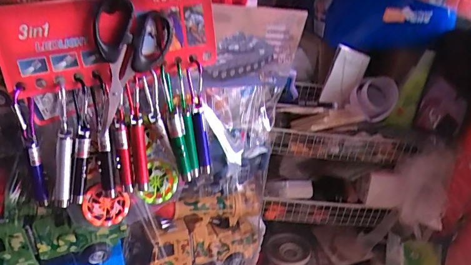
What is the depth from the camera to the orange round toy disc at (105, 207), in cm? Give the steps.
Edge pixels: (81, 204), (130, 204)
Real size across the view ≈ 4.6 cm
Size in the image = 130 − 81 = 49 px
Focal length ≈ 370 px
Distance = focal length × real size ÷ size in the image = 370 × 4.6 ÷ 49 = 34.7 cm
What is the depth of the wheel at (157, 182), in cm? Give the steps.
Edge pixels: (165, 161), (151, 204)
Real size across the view ≈ 4.4 cm
Size in the image = √((165 − 151)² + (204 − 161)²) = 45 px
Distance = focal length × real size ÷ size in the image = 370 × 4.4 ÷ 45 = 36.2 cm
